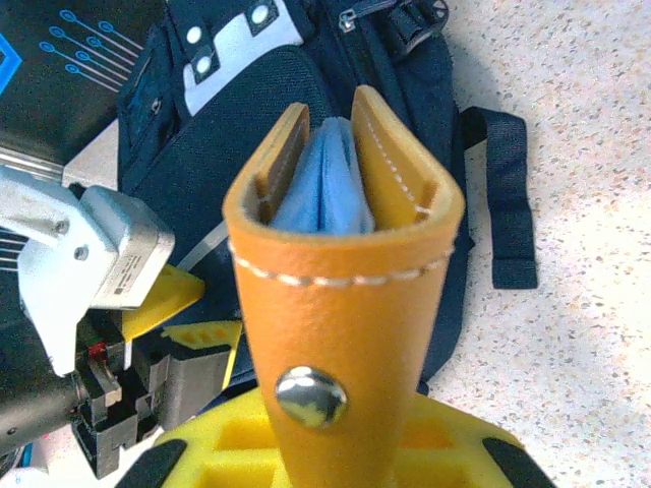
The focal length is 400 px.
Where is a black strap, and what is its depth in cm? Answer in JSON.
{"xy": [502, 129], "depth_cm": 24.8}
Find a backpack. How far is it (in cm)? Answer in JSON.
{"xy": [222, 66], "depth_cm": 30.1}
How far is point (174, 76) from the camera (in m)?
0.34
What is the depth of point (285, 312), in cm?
4.4
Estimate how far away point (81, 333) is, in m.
0.18
